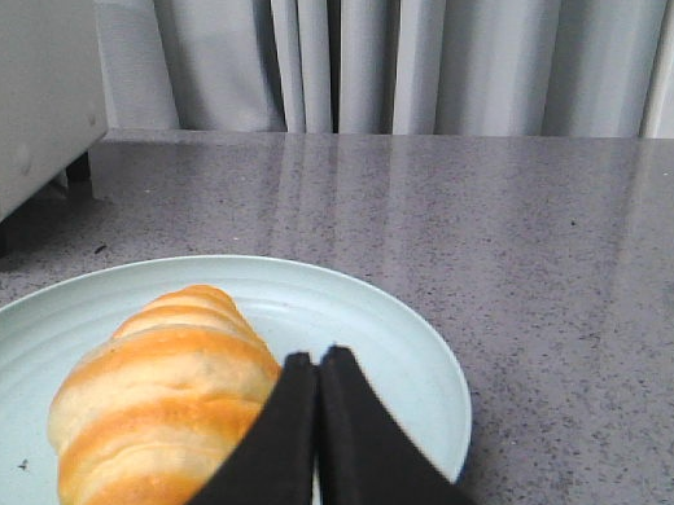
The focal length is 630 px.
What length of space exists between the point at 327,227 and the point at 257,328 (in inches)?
5.49

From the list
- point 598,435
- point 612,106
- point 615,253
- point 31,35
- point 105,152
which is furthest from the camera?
point 612,106

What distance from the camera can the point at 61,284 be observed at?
11.20 inches

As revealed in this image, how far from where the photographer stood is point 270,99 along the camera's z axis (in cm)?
65.6

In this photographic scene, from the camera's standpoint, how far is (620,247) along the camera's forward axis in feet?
1.324

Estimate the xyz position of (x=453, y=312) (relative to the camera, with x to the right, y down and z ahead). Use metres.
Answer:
(0.059, 0.030, 0.325)

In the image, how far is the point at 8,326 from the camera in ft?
0.873

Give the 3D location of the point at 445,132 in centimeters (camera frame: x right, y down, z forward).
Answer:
(12.0, -13.3, 69.9)

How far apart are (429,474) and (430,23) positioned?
23.61 inches

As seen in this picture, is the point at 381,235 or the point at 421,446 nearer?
the point at 421,446

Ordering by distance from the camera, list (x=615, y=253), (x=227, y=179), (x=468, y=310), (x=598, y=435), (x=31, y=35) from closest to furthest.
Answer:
1. (x=598, y=435)
2. (x=468, y=310)
3. (x=31, y=35)
4. (x=615, y=253)
5. (x=227, y=179)

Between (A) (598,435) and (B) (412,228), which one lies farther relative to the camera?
(B) (412,228)

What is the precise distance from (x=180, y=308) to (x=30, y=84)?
0.211 meters

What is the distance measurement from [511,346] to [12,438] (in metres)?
0.209

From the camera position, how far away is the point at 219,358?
0.208 meters

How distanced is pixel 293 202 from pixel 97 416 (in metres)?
0.282

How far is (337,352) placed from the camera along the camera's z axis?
0.113m

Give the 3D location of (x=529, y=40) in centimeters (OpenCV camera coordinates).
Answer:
(19.1, -21.0, 62.8)

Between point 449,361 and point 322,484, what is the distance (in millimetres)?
158

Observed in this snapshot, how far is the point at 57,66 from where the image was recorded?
40.1 cm

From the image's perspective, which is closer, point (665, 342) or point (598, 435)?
point (598, 435)

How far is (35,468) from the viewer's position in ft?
0.721

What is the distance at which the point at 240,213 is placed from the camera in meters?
0.441
